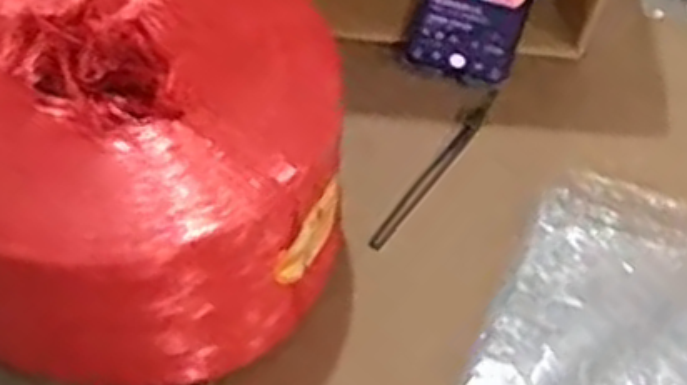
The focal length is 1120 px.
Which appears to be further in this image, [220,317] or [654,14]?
[654,14]

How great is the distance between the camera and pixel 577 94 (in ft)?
2.65

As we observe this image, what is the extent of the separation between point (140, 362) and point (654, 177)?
394mm

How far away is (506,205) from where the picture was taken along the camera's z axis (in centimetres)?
74.7

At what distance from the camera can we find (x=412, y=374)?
0.66 meters

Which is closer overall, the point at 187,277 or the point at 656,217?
the point at 187,277

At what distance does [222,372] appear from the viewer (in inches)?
24.84

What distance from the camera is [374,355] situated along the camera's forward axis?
0.66 m

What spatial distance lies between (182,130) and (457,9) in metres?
0.31

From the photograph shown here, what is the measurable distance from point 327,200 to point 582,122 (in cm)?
26.5

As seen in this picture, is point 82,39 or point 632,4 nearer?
point 82,39

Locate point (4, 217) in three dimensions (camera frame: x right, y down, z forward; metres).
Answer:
(-0.163, 0.012, 0.540)

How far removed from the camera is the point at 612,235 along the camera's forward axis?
0.70 m

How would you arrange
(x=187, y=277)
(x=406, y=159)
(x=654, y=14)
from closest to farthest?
(x=187, y=277), (x=406, y=159), (x=654, y=14)

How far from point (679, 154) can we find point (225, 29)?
1.171ft

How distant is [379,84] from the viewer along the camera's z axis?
79.6 cm

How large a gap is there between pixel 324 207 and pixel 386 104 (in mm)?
188

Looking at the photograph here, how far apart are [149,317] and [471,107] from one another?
1.024ft

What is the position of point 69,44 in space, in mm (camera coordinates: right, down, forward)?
(-160, -87, 654)

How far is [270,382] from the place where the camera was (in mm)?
632

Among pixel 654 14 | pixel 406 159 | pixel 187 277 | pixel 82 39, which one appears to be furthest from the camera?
pixel 654 14

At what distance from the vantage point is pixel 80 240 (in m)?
0.53

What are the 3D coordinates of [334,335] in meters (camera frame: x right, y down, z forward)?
(-0.005, 0.083, 0.652)
